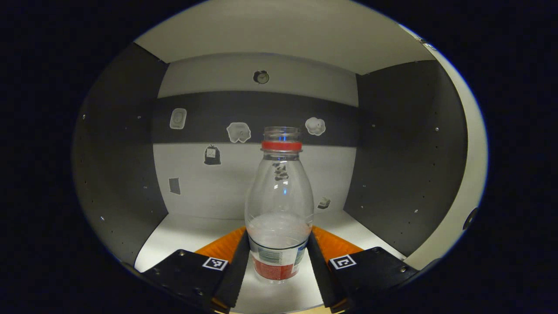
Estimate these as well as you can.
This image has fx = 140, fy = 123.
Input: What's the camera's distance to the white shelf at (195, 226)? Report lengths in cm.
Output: approximately 24.0cm
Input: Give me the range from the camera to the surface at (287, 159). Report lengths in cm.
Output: approximately 9.2cm
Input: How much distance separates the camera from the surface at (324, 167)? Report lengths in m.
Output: approximately 0.302m
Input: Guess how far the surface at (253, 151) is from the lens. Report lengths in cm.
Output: approximately 26.4cm
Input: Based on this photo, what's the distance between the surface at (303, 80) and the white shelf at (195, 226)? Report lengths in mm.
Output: approximately 432mm
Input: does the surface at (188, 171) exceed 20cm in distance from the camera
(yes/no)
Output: yes
